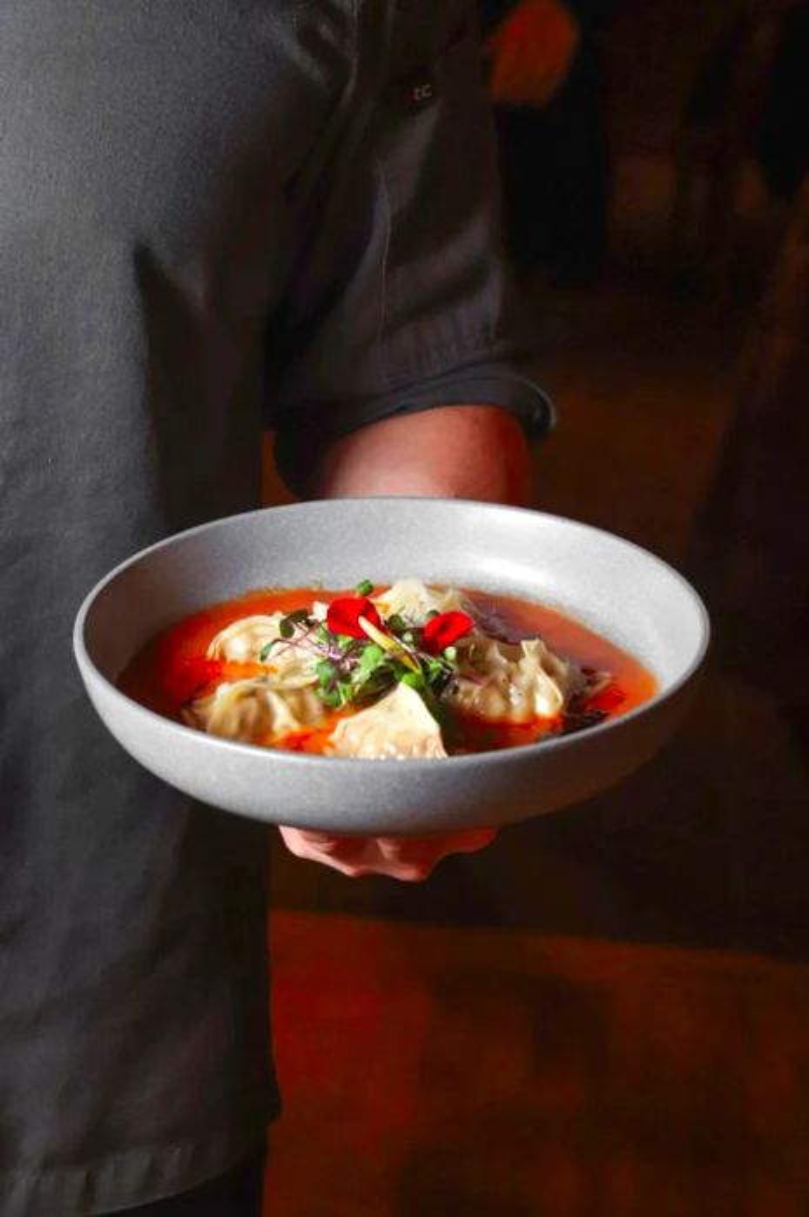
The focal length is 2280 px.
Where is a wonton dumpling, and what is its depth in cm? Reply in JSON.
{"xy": [253, 711], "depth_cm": 81.2}
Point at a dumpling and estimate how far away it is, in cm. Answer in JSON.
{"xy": [512, 680], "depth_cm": 82.7}
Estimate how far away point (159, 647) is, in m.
0.88
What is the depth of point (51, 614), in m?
0.96
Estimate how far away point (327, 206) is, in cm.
100.4
